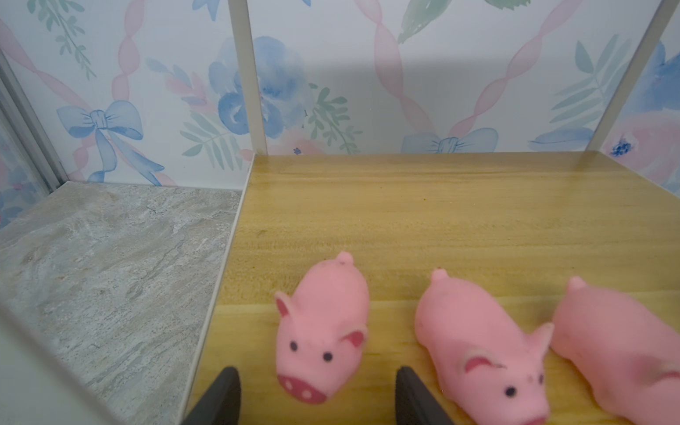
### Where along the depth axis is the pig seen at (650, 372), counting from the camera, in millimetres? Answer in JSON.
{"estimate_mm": 94}

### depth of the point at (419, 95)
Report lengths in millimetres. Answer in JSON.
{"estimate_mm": 440}

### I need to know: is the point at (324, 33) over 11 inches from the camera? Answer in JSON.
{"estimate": true}

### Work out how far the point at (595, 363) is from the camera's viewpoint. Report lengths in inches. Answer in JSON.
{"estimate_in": 4.1}

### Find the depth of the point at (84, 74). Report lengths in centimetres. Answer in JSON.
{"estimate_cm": 42.0}

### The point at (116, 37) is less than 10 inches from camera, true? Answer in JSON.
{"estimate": false}

